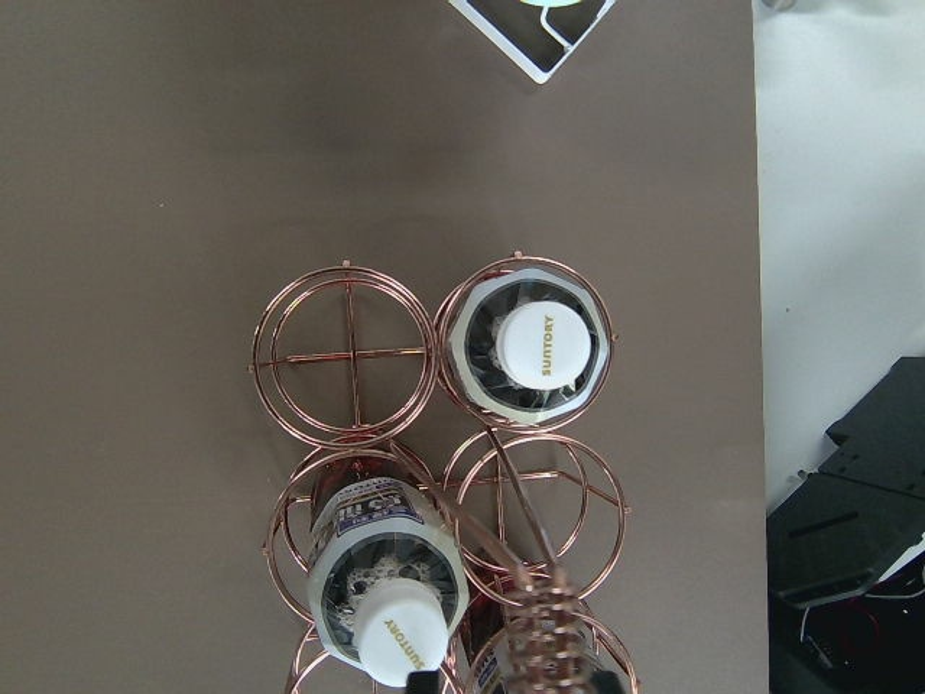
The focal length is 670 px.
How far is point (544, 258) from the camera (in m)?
0.45
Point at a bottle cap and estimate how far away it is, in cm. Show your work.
Location: (544, 340)
Edges: (496, 345), (590, 345)
Span in the image = 590 - 496 = 94 px
Actual span ≈ 3.1 cm
Distance = focal length * actual span / span in the image = 670 * 3.1 / 94 = 22.1 cm
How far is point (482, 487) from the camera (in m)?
0.44
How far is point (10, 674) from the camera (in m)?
0.40
